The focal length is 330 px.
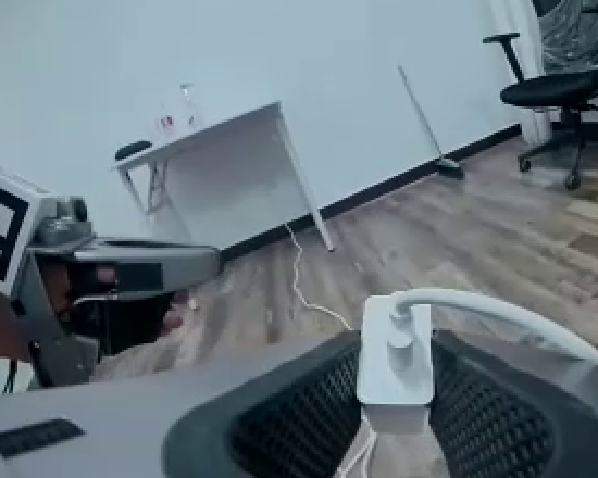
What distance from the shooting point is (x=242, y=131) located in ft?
6.405

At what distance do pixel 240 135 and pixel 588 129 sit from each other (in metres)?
2.107

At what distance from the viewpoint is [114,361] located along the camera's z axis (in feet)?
5.043

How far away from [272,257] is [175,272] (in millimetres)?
1701

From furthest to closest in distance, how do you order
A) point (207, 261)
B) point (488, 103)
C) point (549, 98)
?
1. point (488, 103)
2. point (549, 98)
3. point (207, 261)

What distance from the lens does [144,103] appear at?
1860 mm

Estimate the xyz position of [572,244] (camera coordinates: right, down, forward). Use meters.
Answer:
(0.876, 0.057, 0.840)

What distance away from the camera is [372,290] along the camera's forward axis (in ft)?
4.008

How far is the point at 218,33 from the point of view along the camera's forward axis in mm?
1753

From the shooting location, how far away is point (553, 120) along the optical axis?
159.7 centimetres

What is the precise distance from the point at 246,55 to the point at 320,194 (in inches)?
38.04

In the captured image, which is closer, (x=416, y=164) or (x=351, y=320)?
(x=351, y=320)

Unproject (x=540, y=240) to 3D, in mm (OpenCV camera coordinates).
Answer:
(831, 36, 957)

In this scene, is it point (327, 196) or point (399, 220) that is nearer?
point (399, 220)

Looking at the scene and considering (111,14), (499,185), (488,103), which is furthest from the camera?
(488,103)

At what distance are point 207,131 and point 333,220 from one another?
3.177 ft

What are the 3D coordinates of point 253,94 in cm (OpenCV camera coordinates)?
(-30.2, -84.0, 188.1)

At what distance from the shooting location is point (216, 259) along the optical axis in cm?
28.2

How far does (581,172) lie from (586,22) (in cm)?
79.6

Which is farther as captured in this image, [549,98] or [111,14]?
[111,14]

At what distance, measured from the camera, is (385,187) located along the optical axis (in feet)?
6.948

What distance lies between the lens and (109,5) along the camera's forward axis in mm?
1659

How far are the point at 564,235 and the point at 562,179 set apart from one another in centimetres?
52.7
